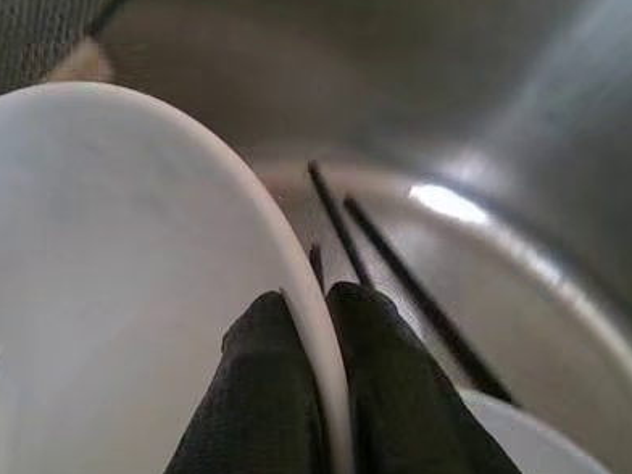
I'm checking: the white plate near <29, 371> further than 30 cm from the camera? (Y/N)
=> N.
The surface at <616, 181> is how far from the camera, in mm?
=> The surface at <616, 181> sits about 275 mm away.
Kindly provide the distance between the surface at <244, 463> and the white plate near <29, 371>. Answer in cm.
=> Approximately 10.2 cm.
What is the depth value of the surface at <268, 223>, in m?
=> 0.083 m or so.
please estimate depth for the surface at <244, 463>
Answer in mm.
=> 60 mm or so.
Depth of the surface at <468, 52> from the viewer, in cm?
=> Around 25.4 cm.
